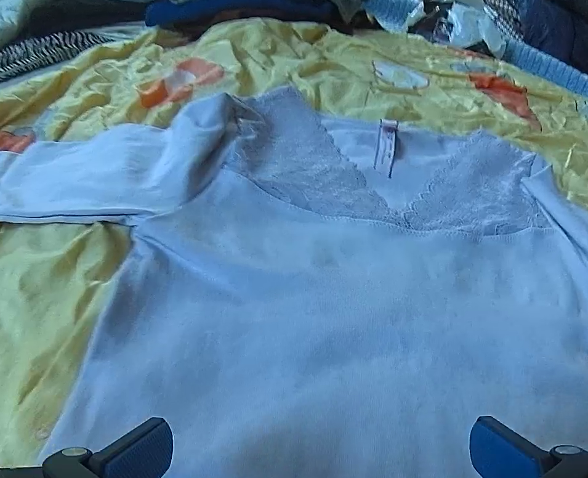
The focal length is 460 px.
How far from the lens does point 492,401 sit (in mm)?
196

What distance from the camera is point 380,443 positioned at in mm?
176

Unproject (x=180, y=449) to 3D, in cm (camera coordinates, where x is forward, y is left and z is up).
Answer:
(16.4, 4.6, -8.1)

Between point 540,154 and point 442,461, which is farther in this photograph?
point 540,154

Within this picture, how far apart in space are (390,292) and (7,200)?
0.255 m

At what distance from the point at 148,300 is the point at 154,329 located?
0.062ft

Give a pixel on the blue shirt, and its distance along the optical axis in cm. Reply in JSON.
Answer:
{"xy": [347, 334], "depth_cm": 22.0}

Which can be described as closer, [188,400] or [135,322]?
[188,400]

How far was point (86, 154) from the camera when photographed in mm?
318

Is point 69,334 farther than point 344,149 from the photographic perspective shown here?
No

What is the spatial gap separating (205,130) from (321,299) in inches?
6.17

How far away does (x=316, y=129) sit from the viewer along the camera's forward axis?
14.37 inches

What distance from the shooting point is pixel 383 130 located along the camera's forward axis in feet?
1.183

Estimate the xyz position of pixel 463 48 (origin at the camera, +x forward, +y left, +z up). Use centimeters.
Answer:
(69.7, -27.6, 33.0)

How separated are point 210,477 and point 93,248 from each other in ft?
0.473

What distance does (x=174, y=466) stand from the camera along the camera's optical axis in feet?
0.518

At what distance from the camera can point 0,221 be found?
0.853 ft

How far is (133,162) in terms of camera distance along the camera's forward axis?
303 mm
